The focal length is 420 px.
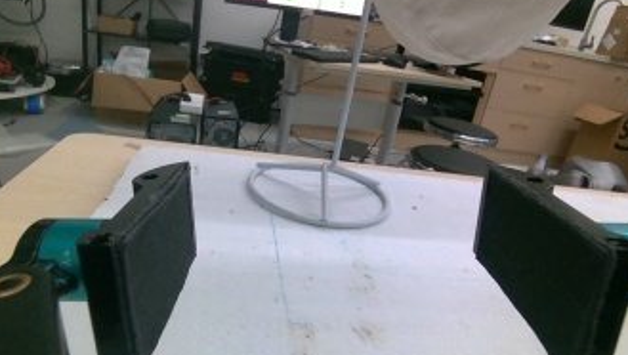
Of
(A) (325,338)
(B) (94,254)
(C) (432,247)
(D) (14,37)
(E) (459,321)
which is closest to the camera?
(B) (94,254)

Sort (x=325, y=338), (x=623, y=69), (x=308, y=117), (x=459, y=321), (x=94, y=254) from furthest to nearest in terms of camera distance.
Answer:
(x=623, y=69), (x=308, y=117), (x=459, y=321), (x=325, y=338), (x=94, y=254)

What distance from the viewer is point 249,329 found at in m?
0.225

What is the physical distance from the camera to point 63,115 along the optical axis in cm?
241.9

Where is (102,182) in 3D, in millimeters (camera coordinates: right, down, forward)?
(-203, 5, 388)

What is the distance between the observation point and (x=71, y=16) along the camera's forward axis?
2.754m

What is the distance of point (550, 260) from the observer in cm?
8.0

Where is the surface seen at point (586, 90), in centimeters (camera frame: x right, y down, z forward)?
(195.5, -62.4, 302.7)

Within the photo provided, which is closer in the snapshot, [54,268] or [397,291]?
[54,268]

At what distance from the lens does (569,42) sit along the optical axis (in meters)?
3.243

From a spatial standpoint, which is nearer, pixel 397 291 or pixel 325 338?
pixel 325 338

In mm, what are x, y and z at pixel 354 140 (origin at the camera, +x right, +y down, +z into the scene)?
(263, -248, 2768)

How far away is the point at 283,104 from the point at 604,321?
1932 mm

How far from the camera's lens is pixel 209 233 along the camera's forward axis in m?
0.304

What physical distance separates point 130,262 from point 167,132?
4.963ft

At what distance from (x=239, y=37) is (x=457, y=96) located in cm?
160.7

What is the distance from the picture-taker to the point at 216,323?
224 mm

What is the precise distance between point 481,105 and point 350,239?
2.926 meters

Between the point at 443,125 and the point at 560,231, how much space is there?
1.892 meters

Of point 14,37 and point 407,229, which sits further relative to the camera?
point 14,37

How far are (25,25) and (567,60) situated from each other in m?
3.741

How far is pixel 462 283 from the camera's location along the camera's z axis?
0.304 metres

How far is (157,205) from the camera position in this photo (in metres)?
0.079
